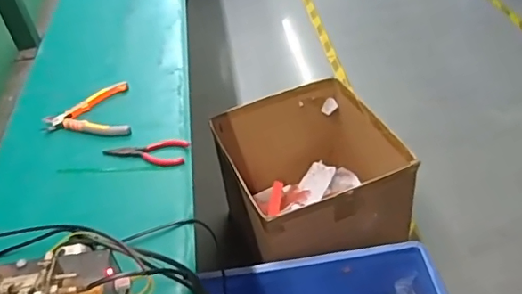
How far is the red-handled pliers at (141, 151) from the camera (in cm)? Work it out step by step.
Edges: (105, 155), (188, 141)
True span across the view ≈ 12.2 cm
Apparent span = √((188 − 105)² + (155 − 141)²) = 84 px
Focal length ≈ 510 px
Distance = focal length × true span / apparent span = 510 × 12.2 / 84 = 74.1 cm
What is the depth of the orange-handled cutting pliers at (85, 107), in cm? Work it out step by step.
Edges: (46, 130), (129, 126)
True span across the view ≈ 13.6 cm
Apparent span = √((129 − 46)² + (130 − 126)²) = 83 px
Distance = focal length × true span / apparent span = 510 × 13.6 / 83 = 83.6 cm
